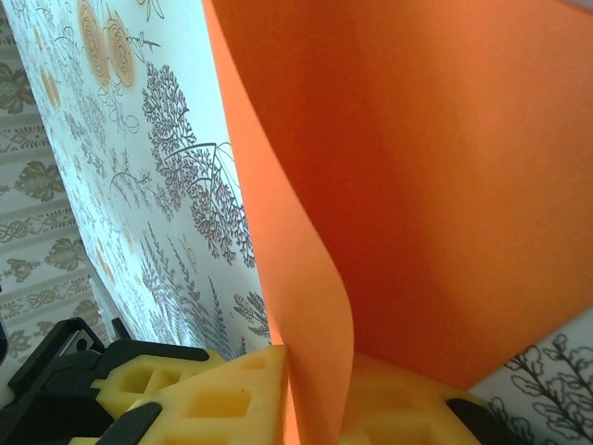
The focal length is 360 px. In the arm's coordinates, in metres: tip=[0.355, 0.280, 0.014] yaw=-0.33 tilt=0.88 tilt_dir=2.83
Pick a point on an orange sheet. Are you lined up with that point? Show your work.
Orange sheet: pixel (424, 125)
Spot straight below the gripper: (323, 347)
Offset right in the picture ≈ 0.023 m
Offset up in the picture ≈ 0.063 m
Picture right, in the arm's axes = (cos(yaw), sin(yaw)) = (cos(-0.33), sin(-0.33)) = (0.946, -0.324)
Picture up, in the arm's axes = (-sin(yaw), cos(yaw)) = (0.324, 0.946)
Move = offset right · picture right + offset up · picture up = 0.023 · (0.946, -0.324) + 0.063 · (0.324, 0.946) = (0.042, 0.052) m
New position = tip + move = (0.355, 0.280) + (0.042, 0.052) = (0.397, 0.332) m
Length of the move = √(0.042² + 0.052²) = 0.067 m
Lined up (within 0.02 m)? 0.067 ≥ 0.02, so no
